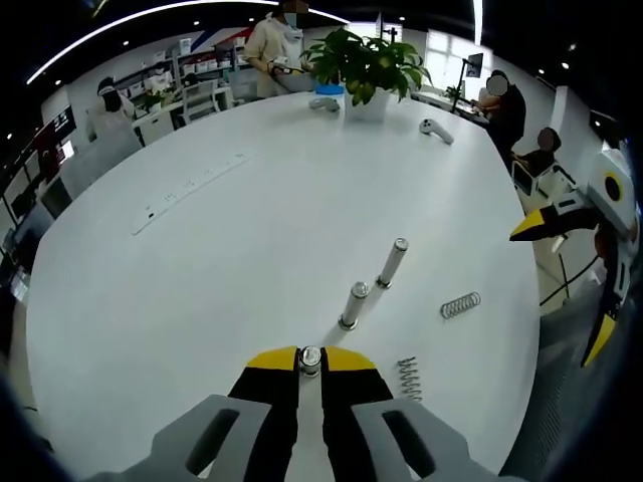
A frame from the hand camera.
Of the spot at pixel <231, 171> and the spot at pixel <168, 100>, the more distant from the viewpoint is the spot at pixel <168, 100>.
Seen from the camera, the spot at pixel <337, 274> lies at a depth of 21 cm.
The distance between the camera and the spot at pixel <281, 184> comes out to 32 cm.
